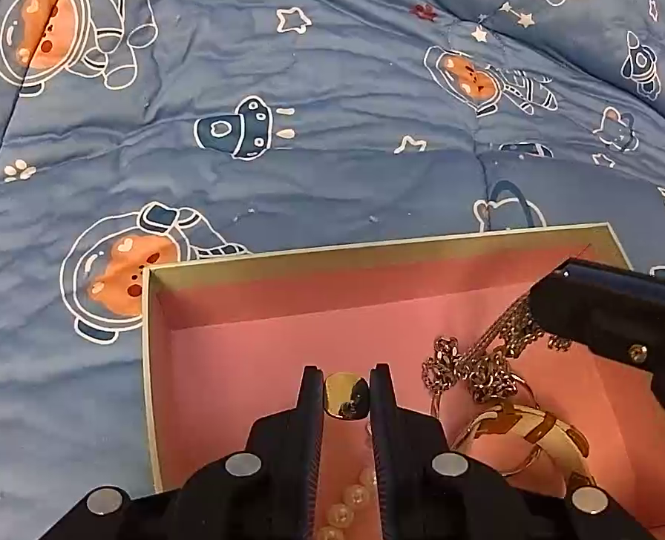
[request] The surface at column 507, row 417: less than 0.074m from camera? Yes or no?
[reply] No
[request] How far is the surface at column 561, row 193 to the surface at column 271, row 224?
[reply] Roughly 16cm
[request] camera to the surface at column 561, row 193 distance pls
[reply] Roughly 23cm
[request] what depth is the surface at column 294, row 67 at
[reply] Roughly 27cm
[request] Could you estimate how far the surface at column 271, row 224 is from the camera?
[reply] Roughly 22cm
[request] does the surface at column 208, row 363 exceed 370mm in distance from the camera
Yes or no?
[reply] No
